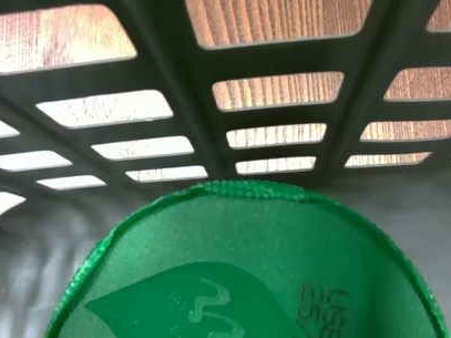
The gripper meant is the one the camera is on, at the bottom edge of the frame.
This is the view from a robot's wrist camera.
how far left or right do the fingers have to go to be in line with the green lid
Laterally, the green lid lies away from the gripper tips by 0.001 m to the right.
In the end effector frame, what up/down move lines me up with the green lid?
In the wrist camera image, the vertical offset of the green lid from the gripper's pointing line is 0.037 m up.
